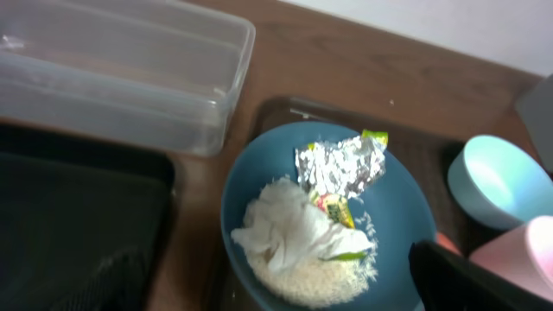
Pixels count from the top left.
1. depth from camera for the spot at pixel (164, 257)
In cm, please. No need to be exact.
25 cm
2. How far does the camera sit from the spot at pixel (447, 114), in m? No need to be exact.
0.44 m
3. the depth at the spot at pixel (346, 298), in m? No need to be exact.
0.25 m
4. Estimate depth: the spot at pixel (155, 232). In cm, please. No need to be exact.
24 cm
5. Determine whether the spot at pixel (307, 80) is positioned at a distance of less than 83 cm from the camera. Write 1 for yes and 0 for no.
1
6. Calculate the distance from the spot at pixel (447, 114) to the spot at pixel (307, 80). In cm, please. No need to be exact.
23 cm
